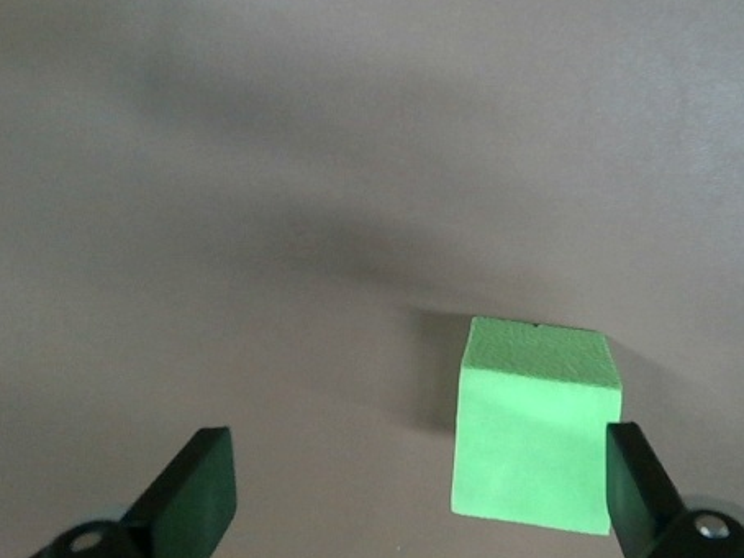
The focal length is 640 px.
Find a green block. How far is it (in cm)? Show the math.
Position in the image: (536, 445)
Opposite edges: (527, 523), (546, 326)
Span in pixels = √((546 − 527)² + (523 − 326)²) = 198 px
Physical span ≈ 7.9 cm
Distance = focal length × physical span / span in pixels = 640 × 7.9 / 198 = 25.5 cm
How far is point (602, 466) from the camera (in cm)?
23.3
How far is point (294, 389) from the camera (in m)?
0.303
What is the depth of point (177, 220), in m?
0.297
